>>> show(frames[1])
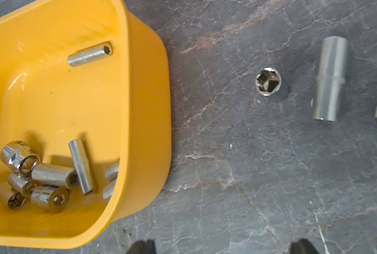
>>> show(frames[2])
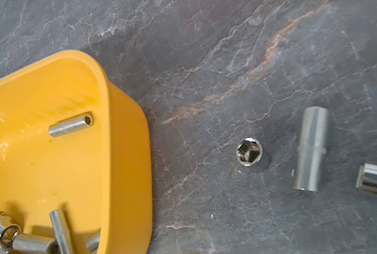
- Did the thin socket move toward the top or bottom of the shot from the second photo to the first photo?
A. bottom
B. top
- B. top
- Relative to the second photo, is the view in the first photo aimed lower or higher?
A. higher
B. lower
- B. lower
